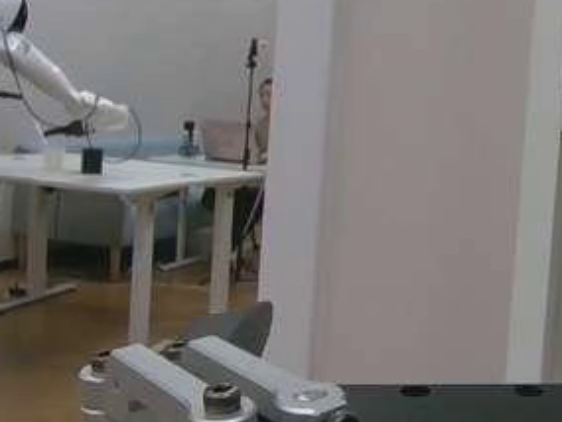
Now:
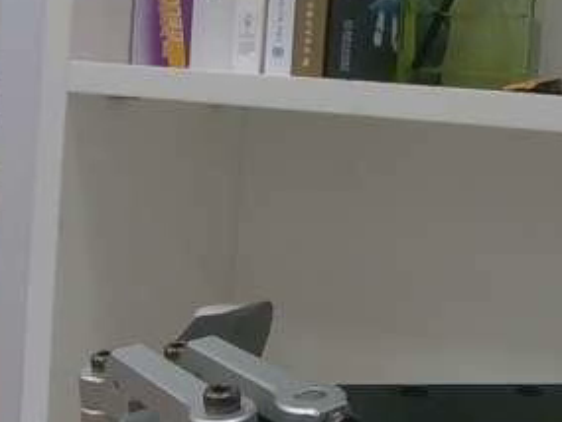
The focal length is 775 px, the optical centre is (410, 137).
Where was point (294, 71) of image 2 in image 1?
out of view
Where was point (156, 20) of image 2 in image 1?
out of view
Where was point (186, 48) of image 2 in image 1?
out of view
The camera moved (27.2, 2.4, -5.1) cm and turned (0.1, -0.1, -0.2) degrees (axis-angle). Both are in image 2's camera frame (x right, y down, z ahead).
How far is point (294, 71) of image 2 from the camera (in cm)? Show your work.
In image 1: out of view, so can't triangulate
Depth ≈ 46.1 cm
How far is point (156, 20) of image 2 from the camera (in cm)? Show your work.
In image 1: out of view, so can't triangulate
Depth ≈ 49.1 cm
